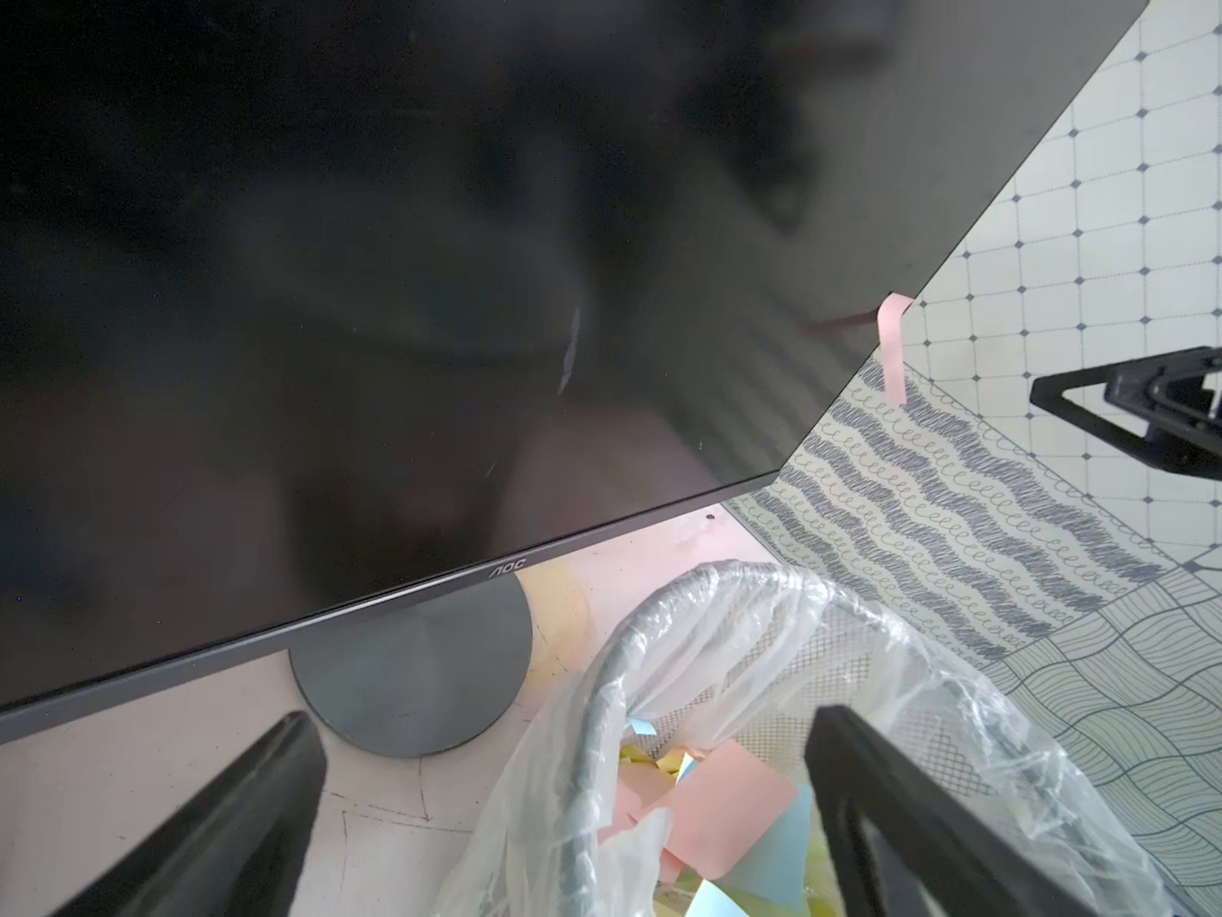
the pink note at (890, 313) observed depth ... 37 centimetres
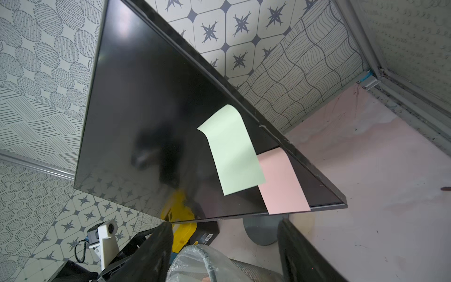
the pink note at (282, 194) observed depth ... 19 centimetres
